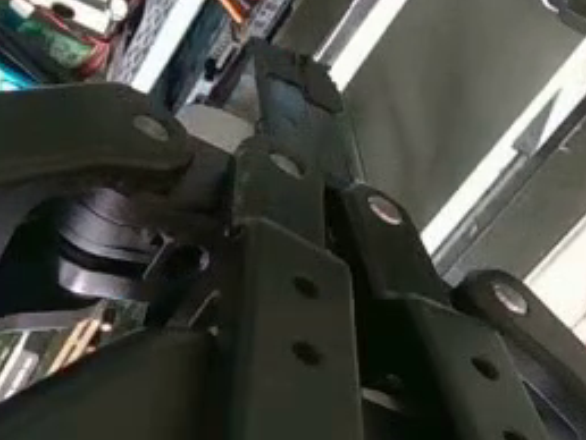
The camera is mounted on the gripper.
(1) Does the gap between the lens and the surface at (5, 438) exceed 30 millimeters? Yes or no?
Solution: Yes.
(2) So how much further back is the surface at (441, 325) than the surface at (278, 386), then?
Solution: Around 25 millimeters.
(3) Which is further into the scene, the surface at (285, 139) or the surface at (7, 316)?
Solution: The surface at (285, 139).
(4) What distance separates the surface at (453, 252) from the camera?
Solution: Around 226 millimeters.
